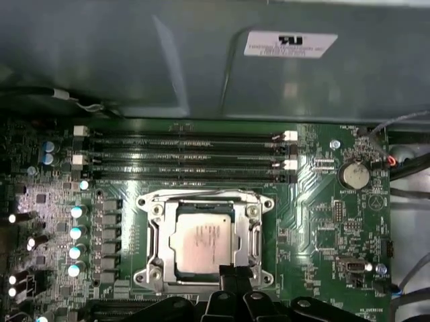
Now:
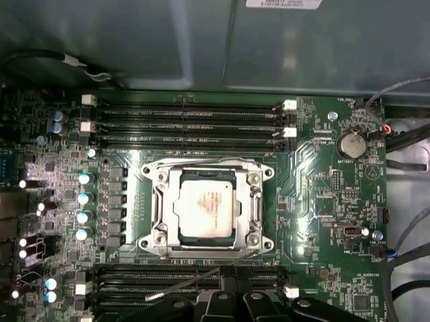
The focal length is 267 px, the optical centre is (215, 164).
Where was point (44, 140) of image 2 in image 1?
[35, 171]
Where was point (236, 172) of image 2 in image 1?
[234, 204]
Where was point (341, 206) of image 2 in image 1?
[343, 239]
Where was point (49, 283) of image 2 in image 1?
[40, 320]
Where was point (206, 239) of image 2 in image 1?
[203, 275]
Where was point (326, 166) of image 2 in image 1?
[328, 197]
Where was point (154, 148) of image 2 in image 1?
[150, 179]
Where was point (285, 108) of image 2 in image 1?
[285, 139]
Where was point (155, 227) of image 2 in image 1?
[150, 262]
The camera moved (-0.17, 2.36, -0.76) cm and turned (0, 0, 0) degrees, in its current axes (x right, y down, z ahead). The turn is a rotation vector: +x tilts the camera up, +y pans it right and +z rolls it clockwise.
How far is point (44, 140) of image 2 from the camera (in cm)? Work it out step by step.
Match in image 1: (35, 171)
Lens distortion: small
Without the rotation = (35, 171) rotated by (0, 0, 0) degrees = (35, 171)
Parallax in y = 171 - 140 = 31 px
Pixels from centre = 171 - 164 = 7 px
Depth = (focal length * move down - pixels from centre * move ahead) / parallax = (267 * 2.36 - 7 * (-0.76)) / 31 = (630.12 - (-5.32)) / 31 = 635.44 / 31 = 20.5 cm
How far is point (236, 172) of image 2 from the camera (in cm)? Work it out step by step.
Match in image 1: (234, 204)
Lens distortion: small
Without the rotation = (234, 204) rotated by (0, 0, 0) degrees = (234, 204)
Parallax in y = 204 - 172 = 32 px
Pixels from centre = 204 - 164 = 40 px
Depth = (focal length * move down - pixels from centre * move ahead) / parallax = (267 * 2.36 - 40 * (-0.76)) / 32 = (630.12 - (-30.4)) / 32 = 660.52 / 32 = 20.6 cm
